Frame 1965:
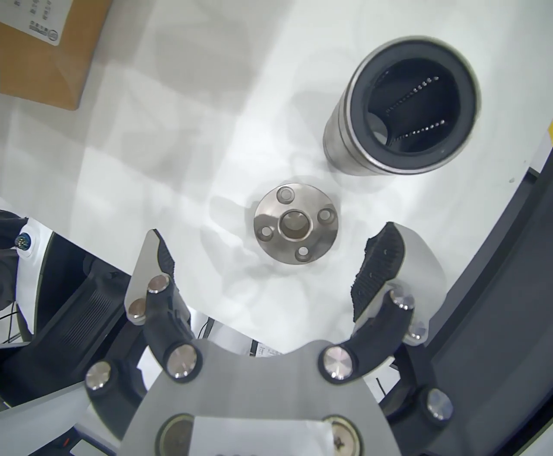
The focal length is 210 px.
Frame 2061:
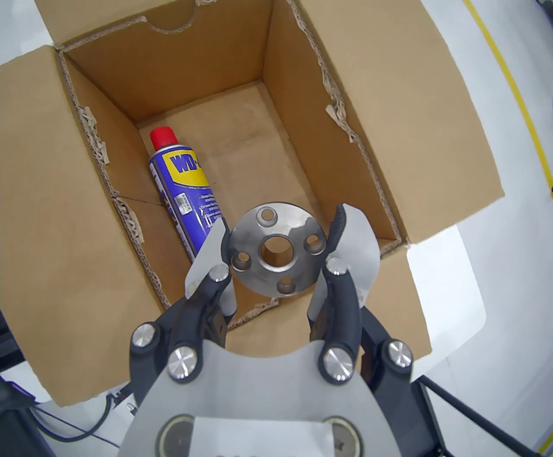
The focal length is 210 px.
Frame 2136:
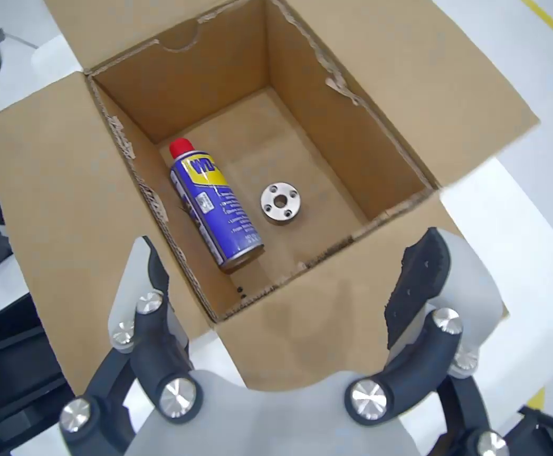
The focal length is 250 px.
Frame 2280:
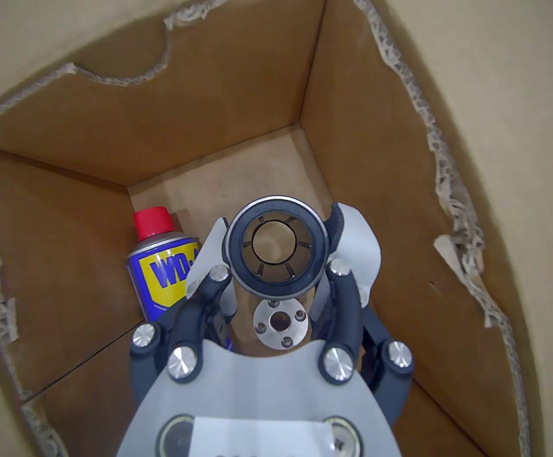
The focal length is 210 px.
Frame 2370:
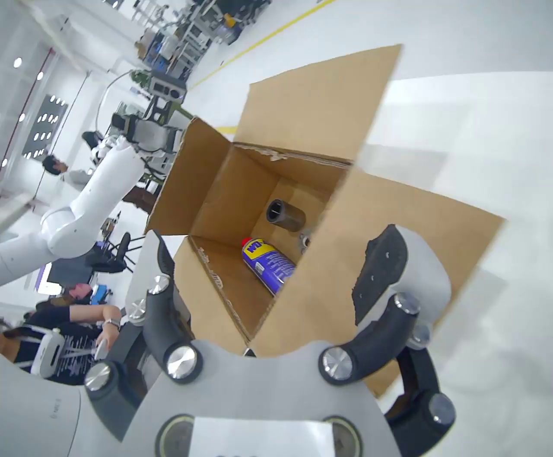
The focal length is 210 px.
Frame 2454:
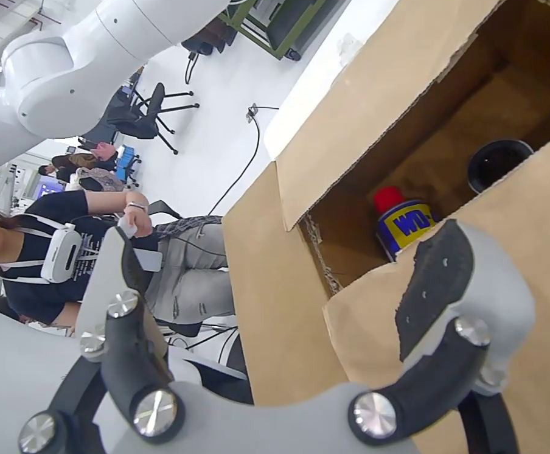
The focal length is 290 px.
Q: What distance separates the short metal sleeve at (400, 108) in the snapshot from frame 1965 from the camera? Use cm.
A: The depth is 11.1 cm.
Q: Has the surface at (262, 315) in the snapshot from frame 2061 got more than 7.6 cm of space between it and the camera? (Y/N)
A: Y.
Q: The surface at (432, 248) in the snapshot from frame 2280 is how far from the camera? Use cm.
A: Roughly 10.9 cm from the viewpoint.
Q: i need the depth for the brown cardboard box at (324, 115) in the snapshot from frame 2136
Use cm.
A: I'd estimate 33.0 cm.
